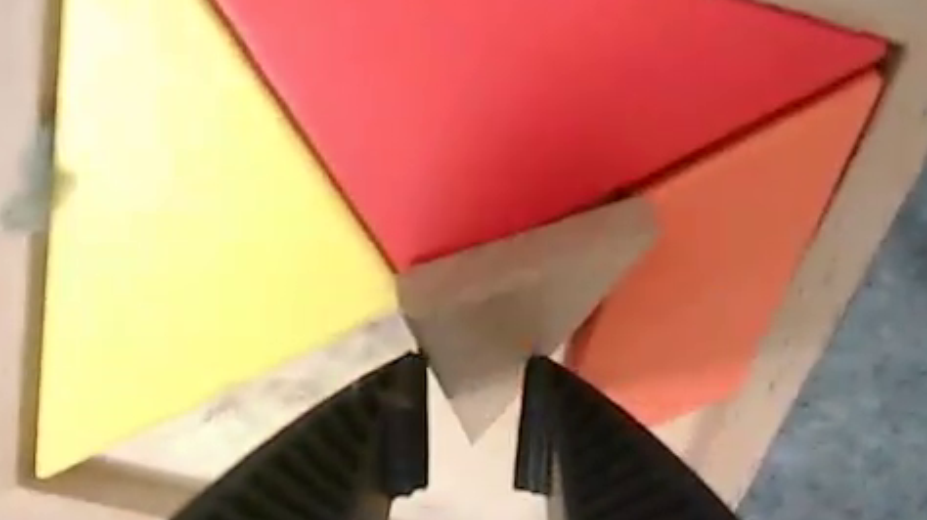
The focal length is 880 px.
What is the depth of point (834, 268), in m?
0.12
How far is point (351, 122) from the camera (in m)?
0.11
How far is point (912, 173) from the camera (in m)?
0.12
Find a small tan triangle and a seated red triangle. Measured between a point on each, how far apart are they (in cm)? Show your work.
Small tan triangle: at (525, 286), depth ≈ 11.4 cm
Seated red triangle: at (444, 47), depth ≈ 10.8 cm
Gap in the image plane ≈ 3.1 cm
Depth gap = 11.4 − 10.8 = 0.6 cm
Straight-line distance = √(gap in the image plane² + depth gap²) = √(3.1² + 0.6²) = 3.2 cm
